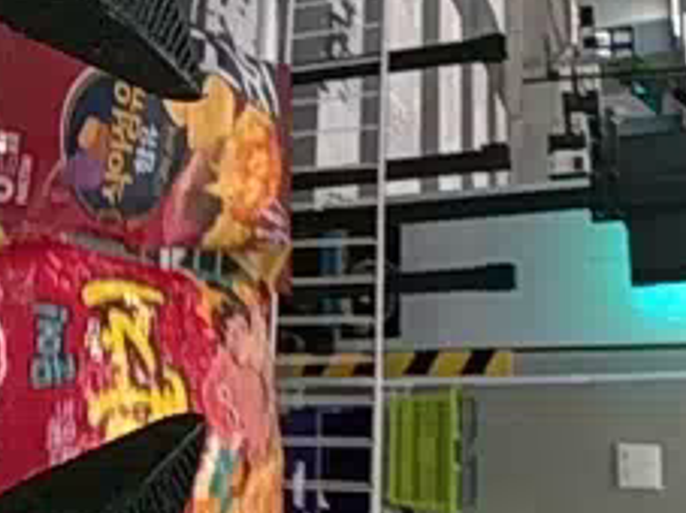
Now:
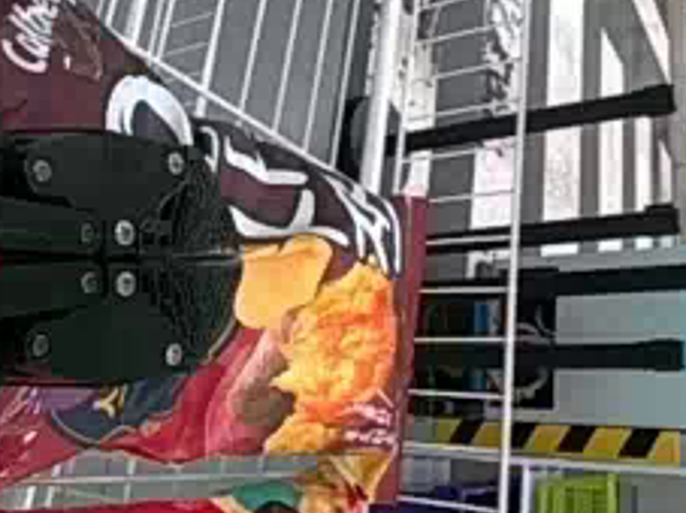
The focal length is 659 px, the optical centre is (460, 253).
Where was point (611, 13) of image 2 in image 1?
out of view
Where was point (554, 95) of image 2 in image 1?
[395, 40]
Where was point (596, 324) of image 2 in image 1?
[438, 251]
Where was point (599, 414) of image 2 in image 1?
[441, 338]
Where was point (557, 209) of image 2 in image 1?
[400, 152]
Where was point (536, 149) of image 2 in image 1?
[378, 95]
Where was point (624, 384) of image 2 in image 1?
[463, 311]
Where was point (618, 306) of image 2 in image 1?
[457, 240]
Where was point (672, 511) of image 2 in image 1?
[506, 418]
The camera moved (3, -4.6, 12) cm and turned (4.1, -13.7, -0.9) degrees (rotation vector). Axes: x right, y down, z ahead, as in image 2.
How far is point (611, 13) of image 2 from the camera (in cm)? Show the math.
Same point in image 1: out of view, so can't triangulate
Estimated depth: about 477.3 cm
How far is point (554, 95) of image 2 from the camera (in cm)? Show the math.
Same point in image 1: (395, 40)
Lens distortion: small
With the camera's turn undone = (395, 40) rotated by (-4.1, 13.7, 0.9) degrees = (556, 90)
Parallax in y = 90 - 95 = -5 px, too small to triangulate
Estimated depth: about 359.9 cm
